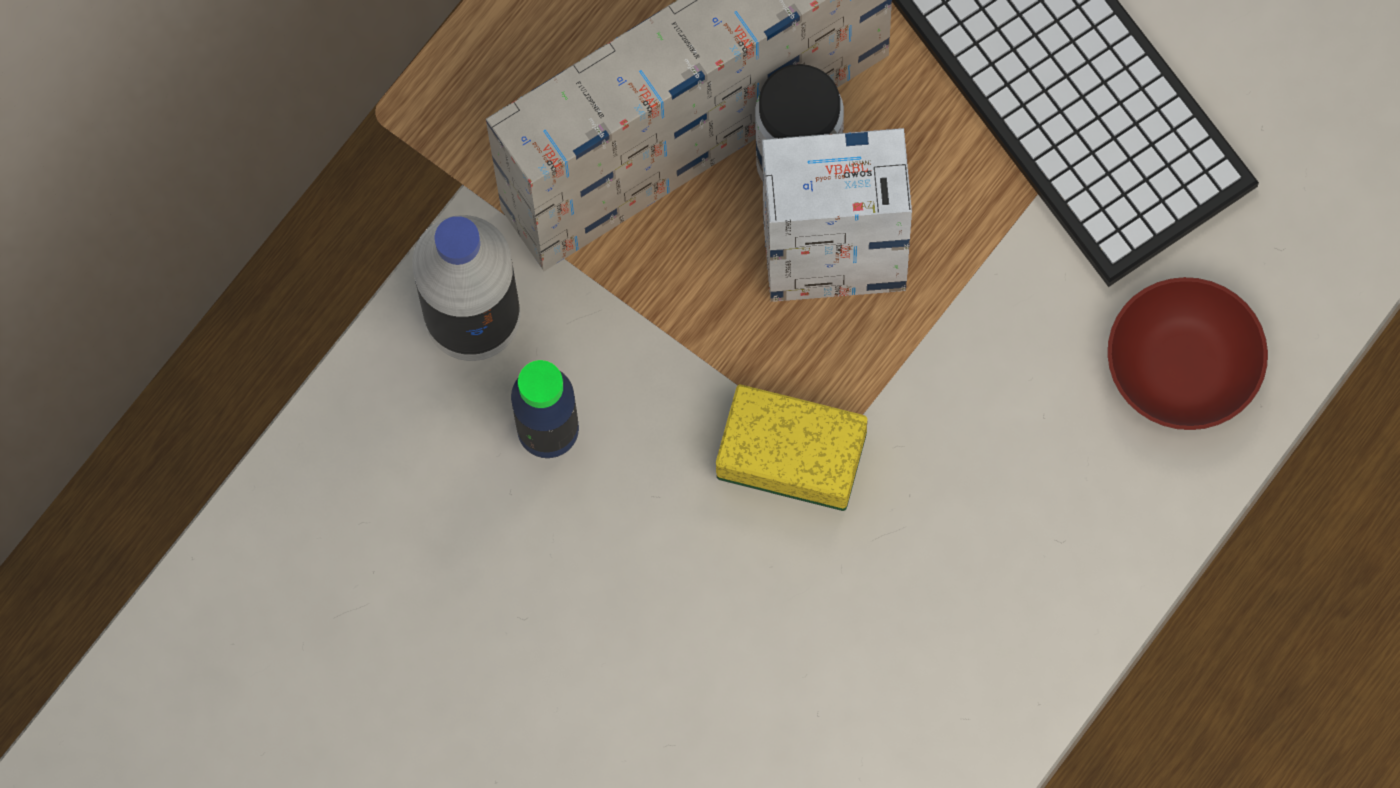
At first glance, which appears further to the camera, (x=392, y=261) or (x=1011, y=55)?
(x=392, y=261)

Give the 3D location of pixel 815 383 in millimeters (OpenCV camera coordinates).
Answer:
(81, -7, 3402)

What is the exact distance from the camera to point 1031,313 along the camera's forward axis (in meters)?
3.415

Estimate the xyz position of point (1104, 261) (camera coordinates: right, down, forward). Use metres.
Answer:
(0.283, -0.093, 3.410)

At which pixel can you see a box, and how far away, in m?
(836, 214), 3.258 m

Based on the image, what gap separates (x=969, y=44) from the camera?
3.456m

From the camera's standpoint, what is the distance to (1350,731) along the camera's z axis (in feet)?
13.870

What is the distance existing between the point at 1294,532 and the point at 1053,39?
94.5 centimetres

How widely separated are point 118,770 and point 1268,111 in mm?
931

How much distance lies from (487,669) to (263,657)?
0.155m

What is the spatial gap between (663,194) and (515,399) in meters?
0.216

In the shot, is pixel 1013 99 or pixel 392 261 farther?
pixel 392 261

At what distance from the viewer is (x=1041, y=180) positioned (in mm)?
3429

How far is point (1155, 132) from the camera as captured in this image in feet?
11.268

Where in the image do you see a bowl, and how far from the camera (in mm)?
(1187,353), 3400 mm

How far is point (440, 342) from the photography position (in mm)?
3394

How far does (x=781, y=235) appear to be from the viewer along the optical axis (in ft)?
10.776

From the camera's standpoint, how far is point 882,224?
10.759ft
